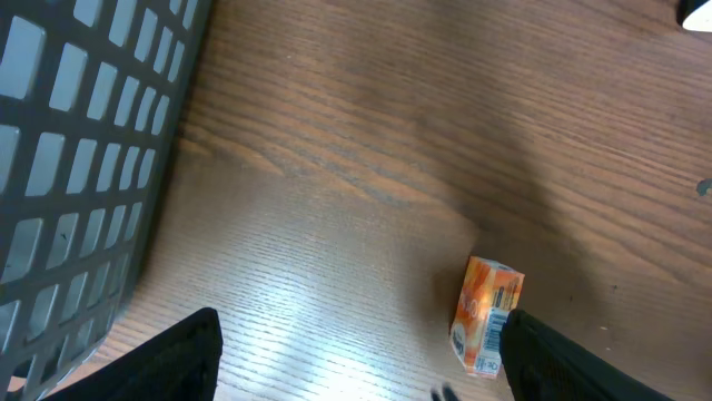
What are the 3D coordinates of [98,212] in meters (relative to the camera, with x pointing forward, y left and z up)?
(0.196, 0.142, -0.006)

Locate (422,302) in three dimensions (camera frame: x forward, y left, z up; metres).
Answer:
(0.296, -0.052, -0.083)

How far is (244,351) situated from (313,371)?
0.193 feet

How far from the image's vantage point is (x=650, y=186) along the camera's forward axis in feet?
0.972

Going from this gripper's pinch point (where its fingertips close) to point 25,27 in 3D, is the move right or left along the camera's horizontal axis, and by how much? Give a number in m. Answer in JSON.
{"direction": "left", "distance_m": 0.111}

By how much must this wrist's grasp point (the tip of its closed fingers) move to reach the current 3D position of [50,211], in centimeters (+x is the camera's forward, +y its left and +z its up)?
(6.1, 13.4, 2.9)

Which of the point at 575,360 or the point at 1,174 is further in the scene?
the point at 1,174

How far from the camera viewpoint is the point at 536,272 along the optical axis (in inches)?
11.68

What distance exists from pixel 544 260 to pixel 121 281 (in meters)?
0.324

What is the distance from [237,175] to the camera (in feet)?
0.951

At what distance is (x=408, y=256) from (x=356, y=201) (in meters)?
0.062

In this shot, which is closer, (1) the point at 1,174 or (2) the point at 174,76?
(1) the point at 1,174

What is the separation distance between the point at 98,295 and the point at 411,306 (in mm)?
220

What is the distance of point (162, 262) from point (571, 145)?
346 millimetres

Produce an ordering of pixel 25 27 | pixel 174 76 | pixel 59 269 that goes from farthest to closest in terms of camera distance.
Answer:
pixel 174 76 > pixel 59 269 > pixel 25 27

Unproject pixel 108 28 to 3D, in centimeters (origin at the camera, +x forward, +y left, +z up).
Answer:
(16.1, 11.3, 7.8)

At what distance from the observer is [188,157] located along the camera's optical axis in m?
0.289

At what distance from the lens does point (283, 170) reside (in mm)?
290

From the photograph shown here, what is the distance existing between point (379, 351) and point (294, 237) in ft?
0.384

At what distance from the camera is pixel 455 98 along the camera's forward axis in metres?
0.291

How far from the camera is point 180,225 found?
29.1cm

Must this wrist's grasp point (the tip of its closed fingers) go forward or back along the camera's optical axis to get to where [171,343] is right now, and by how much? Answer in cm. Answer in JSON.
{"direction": "back", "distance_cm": 2.3}

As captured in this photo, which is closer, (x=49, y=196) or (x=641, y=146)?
(x=49, y=196)

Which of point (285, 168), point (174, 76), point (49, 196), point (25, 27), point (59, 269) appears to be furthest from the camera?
point (285, 168)

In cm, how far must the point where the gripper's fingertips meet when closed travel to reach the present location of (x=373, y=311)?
20.8

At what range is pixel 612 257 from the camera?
29.8cm

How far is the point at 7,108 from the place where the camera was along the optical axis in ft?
0.399
